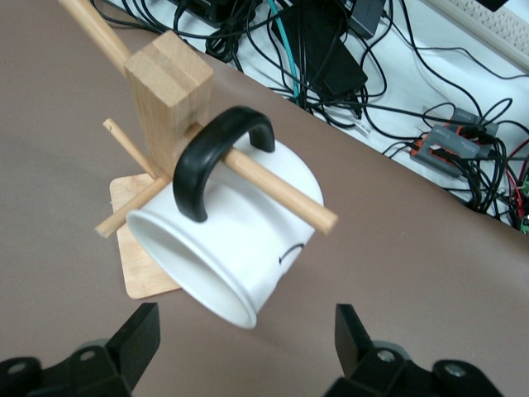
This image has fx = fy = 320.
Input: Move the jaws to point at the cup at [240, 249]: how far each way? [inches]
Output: left by 0.1in, up by 1.5in
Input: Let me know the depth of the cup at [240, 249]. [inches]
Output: about 6.2in
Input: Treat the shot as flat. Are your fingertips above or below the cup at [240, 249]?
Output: below
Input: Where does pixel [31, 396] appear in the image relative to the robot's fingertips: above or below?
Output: below
